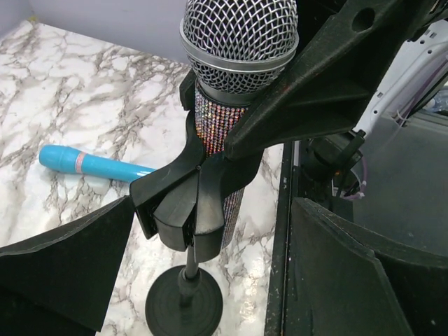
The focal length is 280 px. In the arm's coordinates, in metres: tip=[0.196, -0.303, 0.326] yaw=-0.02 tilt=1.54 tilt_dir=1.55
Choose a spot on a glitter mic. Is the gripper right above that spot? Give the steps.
Glitter mic: pixel (239, 43)
Where the gripper would land: (214, 205)
Error right in the picture ≈ 0.000 m
Error up in the picture ≈ 0.024 m
Picture right, in the arm's axes = (cos(yaw), sin(yaw)) = (cos(-0.02), sin(-0.02)) = (1.000, -0.020)
Picture up, in the arm's axes = (-sin(yaw), cos(yaw)) = (0.020, 1.000)
Move = error right × picture right + error up × picture up = 0.000 × (1.000, -0.020) + 0.024 × (0.020, 1.000) = (0.000, 0.024) m
Target = tip + move = (0.196, -0.303) + (0.000, 0.024) = (0.196, -0.279) m
Distance to move = √(0.000² + 0.024²) = 0.024 m
Lined up (within 0.02 m)? 0.024 ≥ 0.02, so no
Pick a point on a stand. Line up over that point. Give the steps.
Stand: pixel (197, 307)
Where the gripper would land: (214, 205)
Error right in the picture ≈ 0.013 m (measured parallel to the ground, though from here the point appears left of the landing spot)
Error up in the picture ≈ 0.009 m (measured parallel to the ground, though from here the point appears below the landing spot)
Picture right, in the arm's axes = (cos(yaw), sin(yaw)) = (cos(-0.02), sin(-0.02)) = (1.000, -0.020)
Picture up, in the arm's axes = (-sin(yaw), cos(yaw)) = (0.020, 1.000)
Move = error right × picture right + error up × picture up = 0.013 × (1.000, -0.020) + 0.009 × (0.020, 1.000) = (0.013, 0.009) m
Target = tip + move = (0.196, -0.303) + (0.013, 0.009) = (0.209, -0.294) m
Distance to move = √(0.013² + 0.009²) = 0.016 m
Lined up before the move (within 0.02 m)? 0.016 < 0.02, so yes
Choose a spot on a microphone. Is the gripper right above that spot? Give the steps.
Microphone: pixel (63, 159)
Where the gripper would land: (214, 205)
Error right in the picture ≈ -0.226 m
Error up in the picture ≈ 0.216 m
Picture right, in the arm's axes = (cos(yaw), sin(yaw)) = (cos(-0.02), sin(-0.02)) = (1.000, -0.020)
Picture up, in the arm's axes = (-sin(yaw), cos(yaw)) = (0.020, 1.000)
Move = error right × picture right + error up × picture up = -0.226 × (1.000, -0.020) + 0.216 × (0.020, 1.000) = (-0.222, 0.221) m
Target = tip + move = (0.196, -0.303) + (-0.222, 0.221) = (-0.026, -0.082) m
Distance to move = √((-0.222)² + 0.221²) = 0.313 m
Lined up (within 0.02 m)? 0.313 ≥ 0.02, so no
